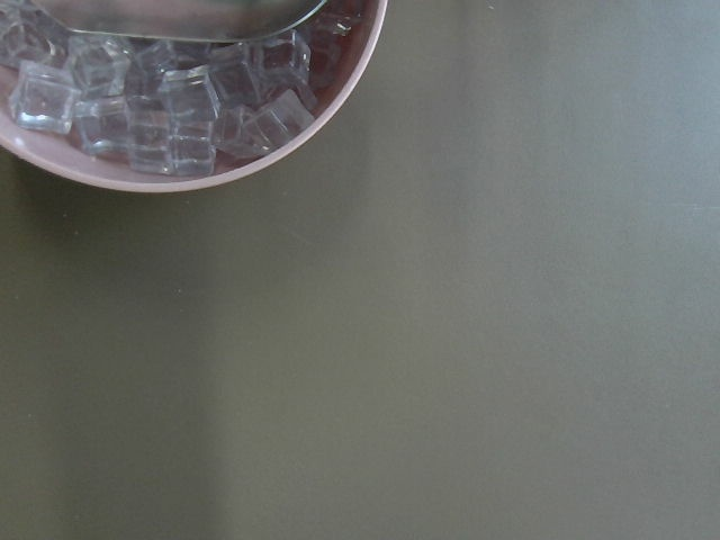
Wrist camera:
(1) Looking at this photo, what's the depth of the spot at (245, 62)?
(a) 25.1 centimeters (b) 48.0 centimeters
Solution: a
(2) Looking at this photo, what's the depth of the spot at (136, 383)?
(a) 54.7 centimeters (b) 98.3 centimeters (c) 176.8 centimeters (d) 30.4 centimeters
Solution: d
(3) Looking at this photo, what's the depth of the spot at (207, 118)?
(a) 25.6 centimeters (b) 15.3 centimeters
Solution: a
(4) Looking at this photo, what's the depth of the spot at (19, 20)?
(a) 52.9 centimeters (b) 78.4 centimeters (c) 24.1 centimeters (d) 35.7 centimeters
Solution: c
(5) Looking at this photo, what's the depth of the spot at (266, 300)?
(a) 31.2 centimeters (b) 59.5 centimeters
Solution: a
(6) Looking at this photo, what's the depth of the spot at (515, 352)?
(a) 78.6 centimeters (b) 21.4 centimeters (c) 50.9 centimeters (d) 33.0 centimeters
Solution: d
